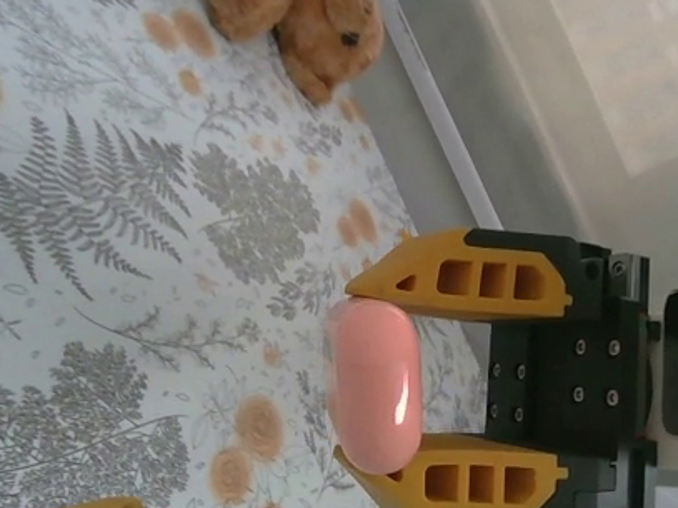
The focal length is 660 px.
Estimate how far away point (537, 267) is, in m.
0.202
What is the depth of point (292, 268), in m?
0.493
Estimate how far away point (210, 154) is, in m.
0.455
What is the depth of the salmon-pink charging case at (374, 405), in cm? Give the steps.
Actual size: about 4.4 cm
Edges: (374, 300), (374, 473)
Size in the image = 473 - 300 = 173 px
Distance = focal length * actual size / size in the image = 660 * 4.4 / 173 = 16.8 cm
